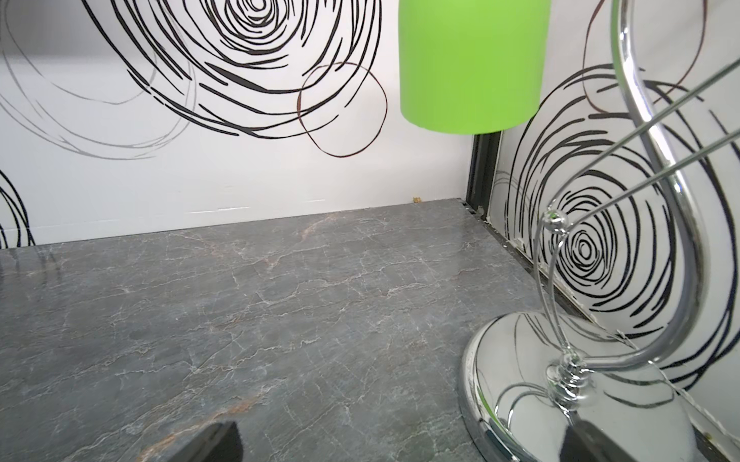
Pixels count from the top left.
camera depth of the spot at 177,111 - 45 cm
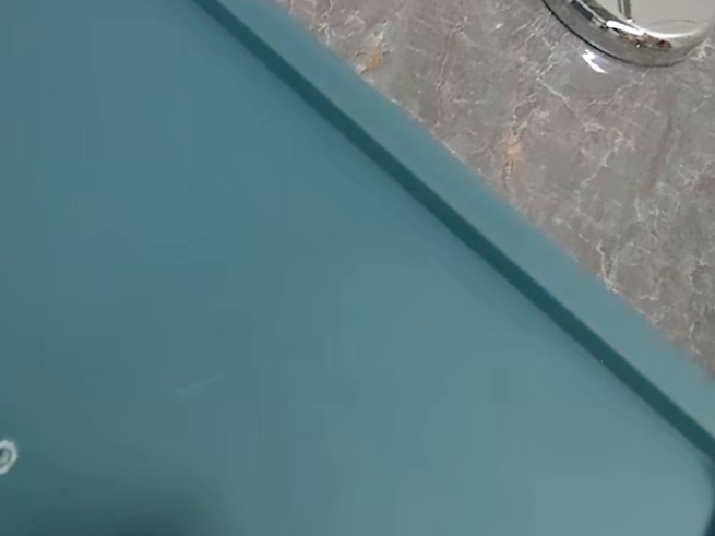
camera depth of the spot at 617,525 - 12 cm
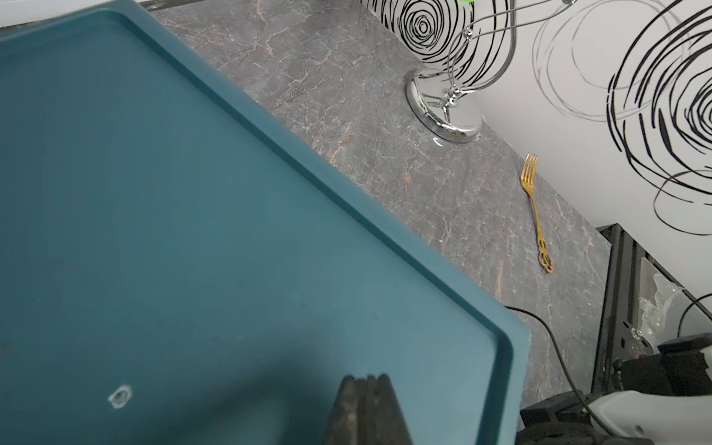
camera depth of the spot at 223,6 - 49 cm
